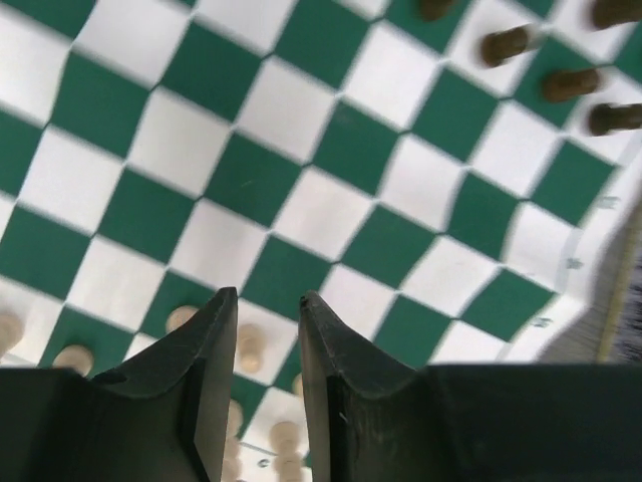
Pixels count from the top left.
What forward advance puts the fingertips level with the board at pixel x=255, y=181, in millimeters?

Approx. 72 millimeters.

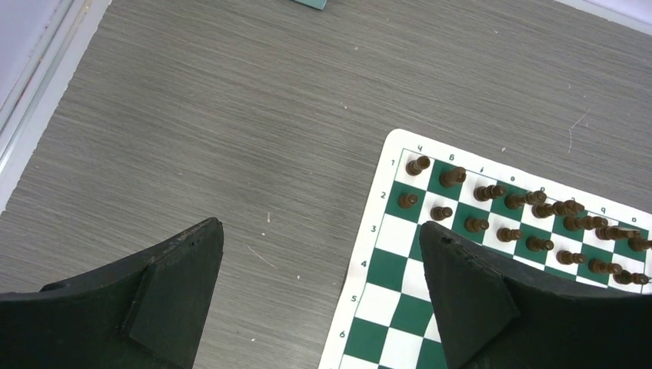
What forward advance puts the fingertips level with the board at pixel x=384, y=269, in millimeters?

Approx. 71 millimeters.

